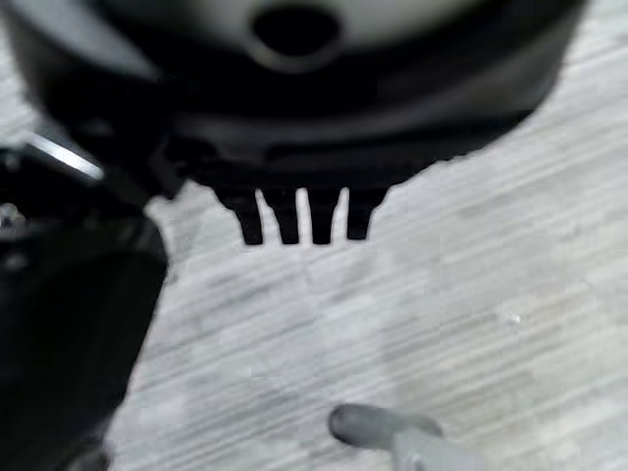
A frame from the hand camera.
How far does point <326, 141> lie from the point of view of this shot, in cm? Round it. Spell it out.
Six centimetres.

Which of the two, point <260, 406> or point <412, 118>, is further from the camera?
Point <260, 406>.

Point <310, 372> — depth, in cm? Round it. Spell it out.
Fifty-eight centimetres.

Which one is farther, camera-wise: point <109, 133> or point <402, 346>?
Point <402, 346>.

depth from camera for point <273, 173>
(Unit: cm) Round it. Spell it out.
Seven centimetres.

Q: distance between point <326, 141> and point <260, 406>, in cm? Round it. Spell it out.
Sixty-two centimetres.

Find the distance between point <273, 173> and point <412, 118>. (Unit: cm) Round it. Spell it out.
Three centimetres.

